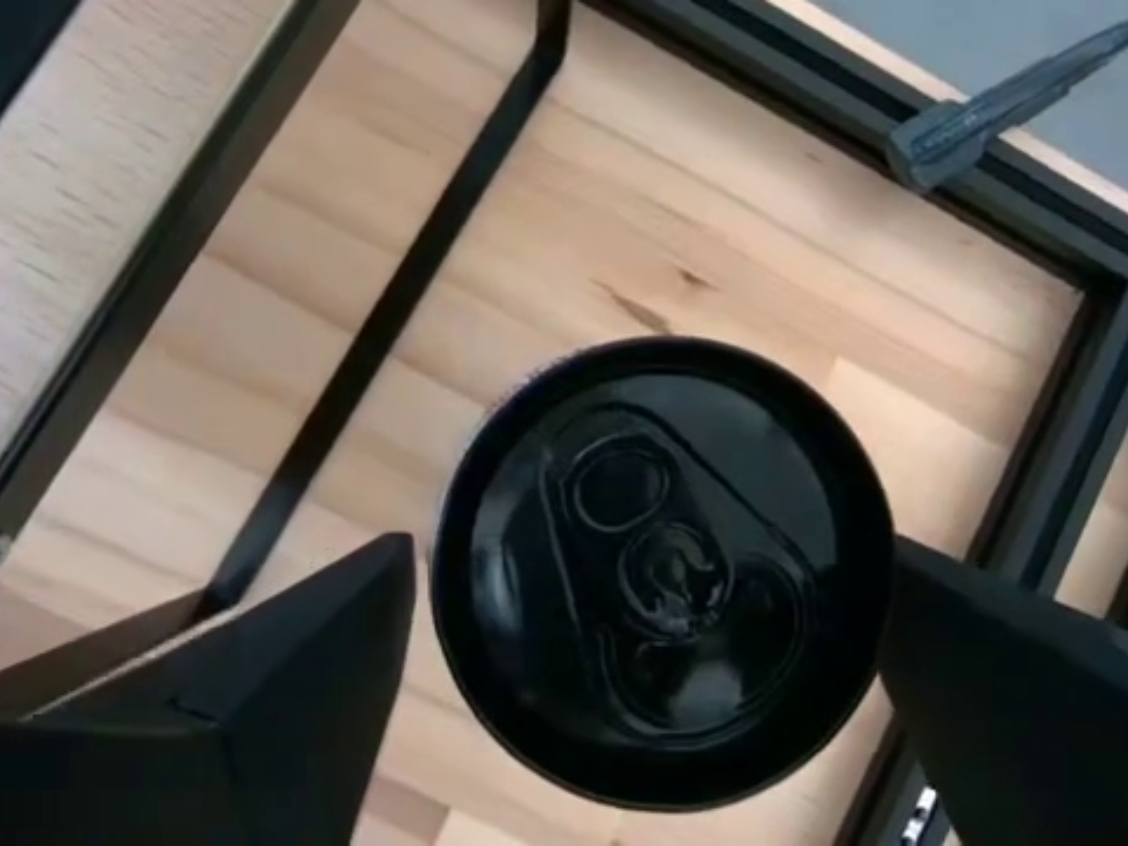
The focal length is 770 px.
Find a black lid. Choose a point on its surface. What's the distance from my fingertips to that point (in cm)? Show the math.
Where the fingertips would meet: pixel (644, 559), depth ≈ 10.9 cm
Black lid: pixel (663, 551), depth ≈ 9.9 cm
Ahead = object depth − fingertip depth = 9.9 − 10.9 = -1.0 cm
Right of the fingertips ≈ 0.2 cm
Down from the fingertips ≈ -0.3 cm
Straight-line distance = √(ahead² + right² + down²) = √((-1.0)² + 0.2² + (-0.3)²) = 1.1 cm
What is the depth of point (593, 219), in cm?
24.8
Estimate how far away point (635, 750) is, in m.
0.098
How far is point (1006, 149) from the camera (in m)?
0.245
